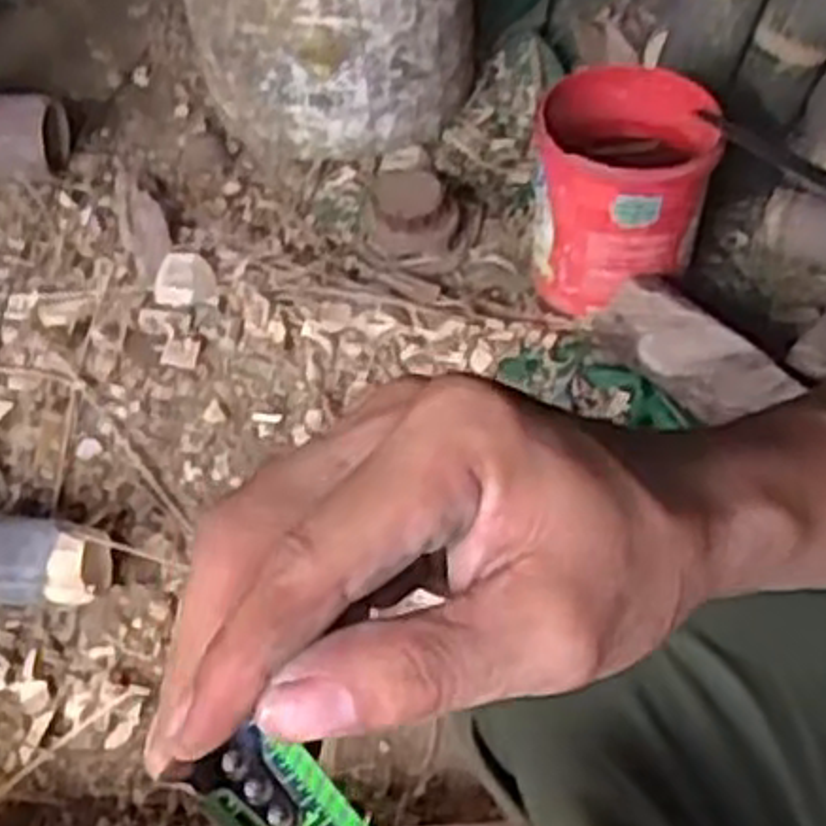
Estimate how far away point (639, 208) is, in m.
0.962
